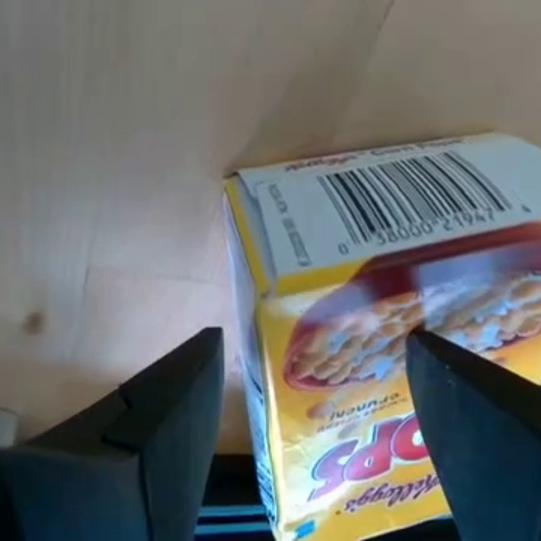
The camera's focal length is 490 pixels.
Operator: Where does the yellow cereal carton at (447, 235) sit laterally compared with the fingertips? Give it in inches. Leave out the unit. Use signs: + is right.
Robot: 0.9
